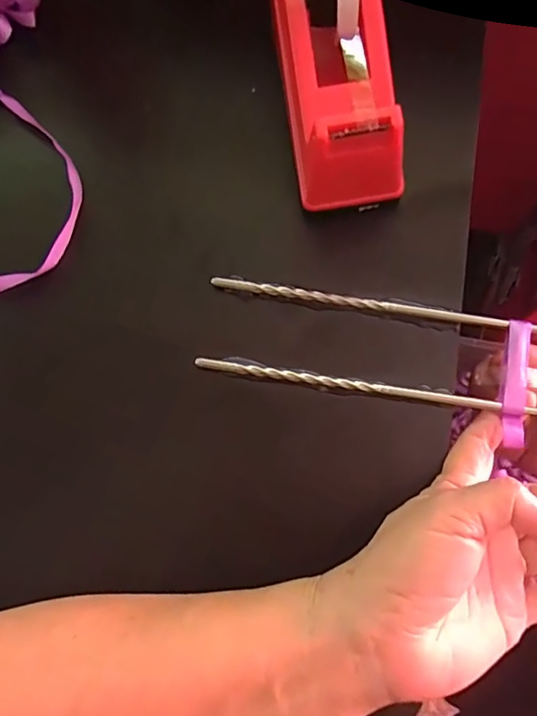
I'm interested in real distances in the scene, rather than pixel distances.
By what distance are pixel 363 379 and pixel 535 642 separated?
413 millimetres

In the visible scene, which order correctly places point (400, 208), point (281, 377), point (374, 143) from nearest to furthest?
point (374, 143) → point (281, 377) → point (400, 208)

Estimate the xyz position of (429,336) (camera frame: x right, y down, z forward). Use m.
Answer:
(0.092, -0.012, 0.296)

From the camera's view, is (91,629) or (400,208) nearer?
(91,629)

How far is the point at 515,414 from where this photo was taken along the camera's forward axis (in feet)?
0.90

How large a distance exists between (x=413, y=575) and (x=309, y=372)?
11.8 centimetres

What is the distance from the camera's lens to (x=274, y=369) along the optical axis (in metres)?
0.29

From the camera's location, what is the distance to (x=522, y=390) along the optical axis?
0.28 metres

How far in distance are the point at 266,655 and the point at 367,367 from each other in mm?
150

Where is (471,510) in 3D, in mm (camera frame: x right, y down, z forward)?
(86, 65, 221)

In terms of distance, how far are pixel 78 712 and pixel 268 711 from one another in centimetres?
7.7

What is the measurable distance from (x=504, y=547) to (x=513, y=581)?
0.051 feet

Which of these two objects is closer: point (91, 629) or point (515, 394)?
point (91, 629)

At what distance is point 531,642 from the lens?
52.1 centimetres

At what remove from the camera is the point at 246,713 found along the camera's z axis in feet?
0.72

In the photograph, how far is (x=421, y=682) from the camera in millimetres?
213

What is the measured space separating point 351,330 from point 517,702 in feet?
1.46

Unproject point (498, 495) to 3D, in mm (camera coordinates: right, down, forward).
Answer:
(98, 58, 222)

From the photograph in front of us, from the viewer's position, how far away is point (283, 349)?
0.972ft

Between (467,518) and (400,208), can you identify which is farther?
(400,208)

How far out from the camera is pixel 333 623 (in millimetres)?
217

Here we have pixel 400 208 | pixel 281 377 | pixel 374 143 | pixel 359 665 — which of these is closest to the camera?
pixel 359 665

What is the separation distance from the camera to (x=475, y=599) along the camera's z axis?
0.24 meters
